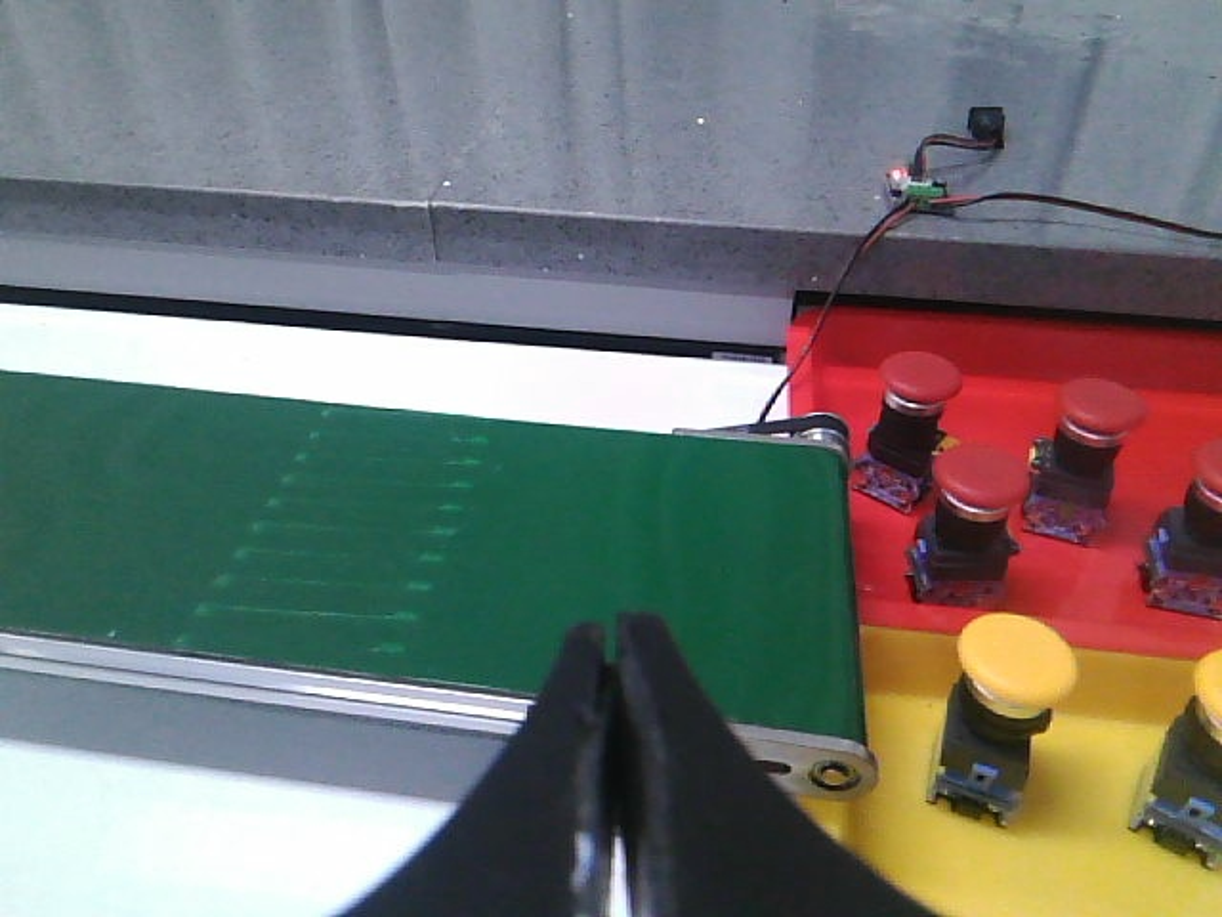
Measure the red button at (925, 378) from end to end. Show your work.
Real size ≈ 3.6 cm
Edge pixels: (883, 378), (961, 378)
Size in pixels = 961 - 883 = 78 px
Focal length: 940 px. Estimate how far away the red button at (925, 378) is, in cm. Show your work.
Distance from the camera = focal length × real size / size in pixels = 940 × 3.6 / 78 = 43.4 cm
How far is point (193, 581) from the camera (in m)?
0.352
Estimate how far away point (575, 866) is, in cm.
6.6
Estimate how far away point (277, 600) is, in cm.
34.4
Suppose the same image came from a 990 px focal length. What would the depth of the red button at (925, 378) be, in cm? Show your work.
Distance from the camera = focal length × real size / size in pixels = 990 × 3.6 / 78 = 45.7 cm
